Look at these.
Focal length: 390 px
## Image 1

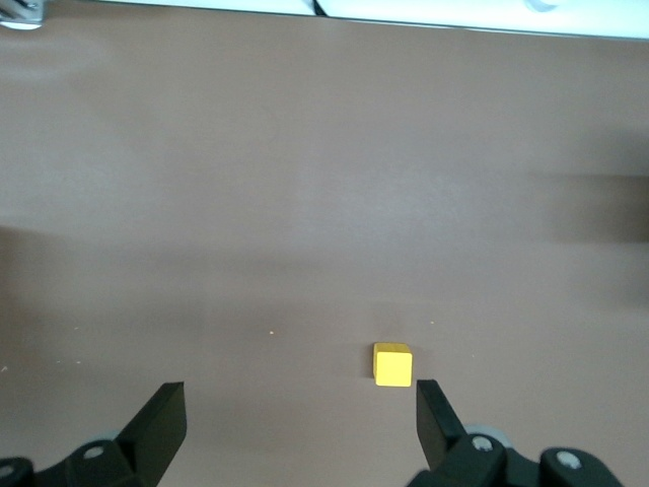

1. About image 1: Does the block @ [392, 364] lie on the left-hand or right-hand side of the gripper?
I'd say right.
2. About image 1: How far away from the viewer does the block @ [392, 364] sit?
Maybe 55.7 centimeters.
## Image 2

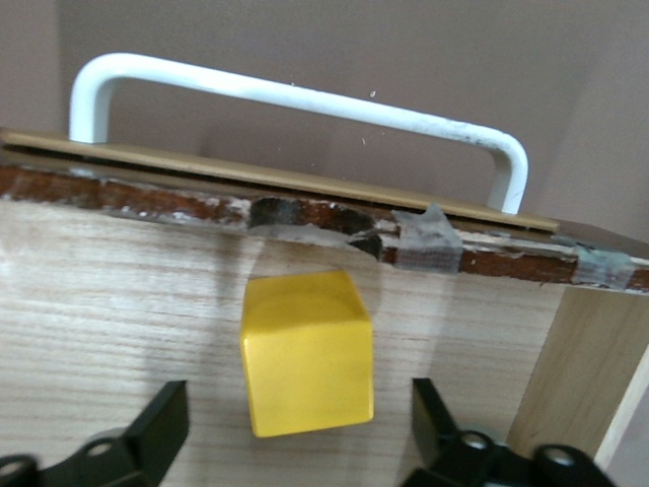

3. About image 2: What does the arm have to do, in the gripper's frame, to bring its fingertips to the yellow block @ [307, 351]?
Roughly 0.4 centimeters to the right, 2.4 centimeters up and 2.1 centimeters back.
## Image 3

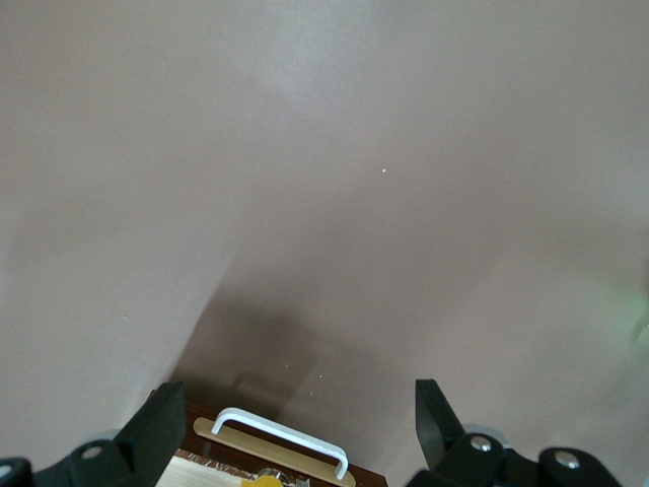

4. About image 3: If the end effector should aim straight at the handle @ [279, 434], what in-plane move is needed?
The offset is 4.1 centimeters to the left and 18.8 centimeters down.
